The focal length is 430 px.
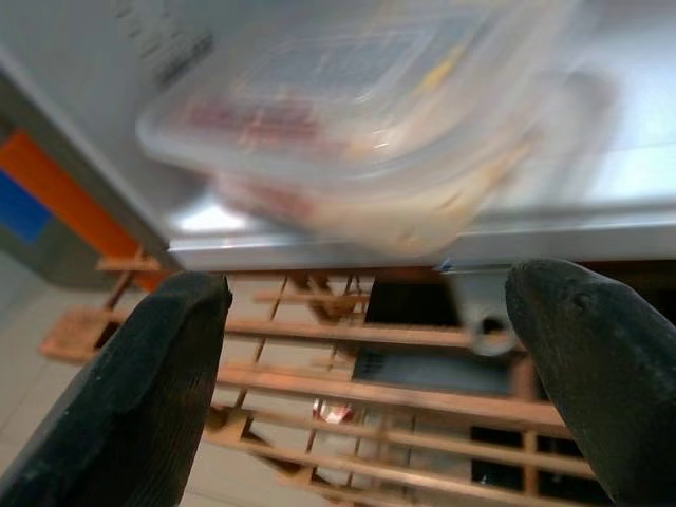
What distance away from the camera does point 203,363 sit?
79 millimetres

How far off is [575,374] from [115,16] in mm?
251

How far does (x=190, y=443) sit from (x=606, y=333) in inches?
2.84

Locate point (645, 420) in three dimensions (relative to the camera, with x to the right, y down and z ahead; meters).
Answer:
(0.044, 0.025, 0.061)

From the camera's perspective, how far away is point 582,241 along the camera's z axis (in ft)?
0.502

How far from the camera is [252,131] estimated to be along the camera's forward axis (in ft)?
0.632

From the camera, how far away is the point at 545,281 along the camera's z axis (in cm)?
8.5

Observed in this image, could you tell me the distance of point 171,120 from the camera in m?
0.219

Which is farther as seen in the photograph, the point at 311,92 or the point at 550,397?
the point at 311,92

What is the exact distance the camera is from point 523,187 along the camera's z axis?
0.533 ft

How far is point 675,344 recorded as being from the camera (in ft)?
0.201

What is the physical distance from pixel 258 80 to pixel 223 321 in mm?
160

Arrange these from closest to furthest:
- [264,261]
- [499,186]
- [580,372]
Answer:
[580,372] < [499,186] < [264,261]

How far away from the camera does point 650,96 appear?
0.175 meters

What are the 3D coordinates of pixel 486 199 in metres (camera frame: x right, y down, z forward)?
(0.057, -0.019, 0.165)

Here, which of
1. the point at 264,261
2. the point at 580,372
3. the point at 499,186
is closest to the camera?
the point at 580,372

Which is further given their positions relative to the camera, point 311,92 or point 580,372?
point 311,92

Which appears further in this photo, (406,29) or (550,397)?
(406,29)

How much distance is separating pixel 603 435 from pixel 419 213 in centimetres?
11.0

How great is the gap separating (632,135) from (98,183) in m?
0.243

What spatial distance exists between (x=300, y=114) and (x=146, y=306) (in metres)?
0.133

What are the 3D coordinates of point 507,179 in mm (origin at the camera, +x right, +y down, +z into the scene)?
(65, -27, 165)

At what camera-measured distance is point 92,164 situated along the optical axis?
8.24 inches
